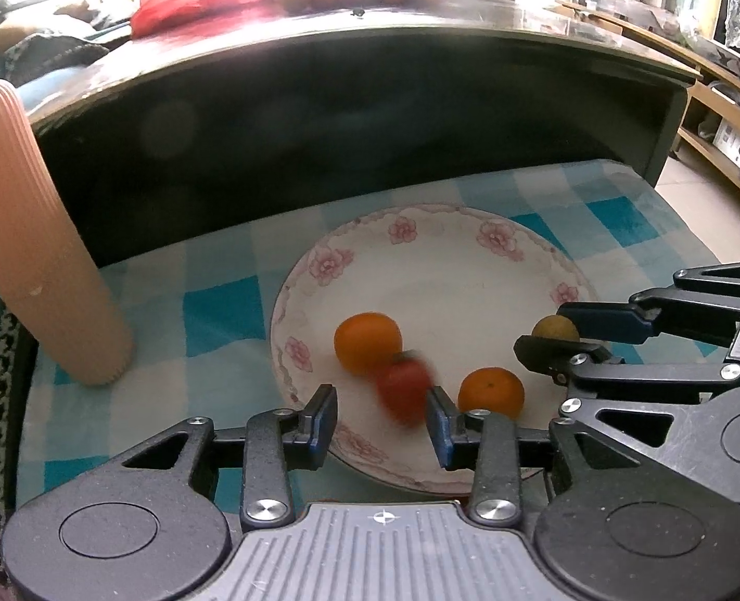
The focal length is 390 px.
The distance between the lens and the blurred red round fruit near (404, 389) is 17.3 centimetres.
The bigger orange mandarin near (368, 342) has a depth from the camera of 18.8 centimetres.
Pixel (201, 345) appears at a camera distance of 22.7 centimetres.
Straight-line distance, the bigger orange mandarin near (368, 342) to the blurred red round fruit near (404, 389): 3.0 centimetres.
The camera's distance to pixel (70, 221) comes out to 15.5 centimetres.
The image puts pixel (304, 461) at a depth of 10.2 centimetres.
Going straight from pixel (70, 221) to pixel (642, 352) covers 34.7 centimetres.
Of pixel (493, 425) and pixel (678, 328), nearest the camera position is pixel (493, 425).
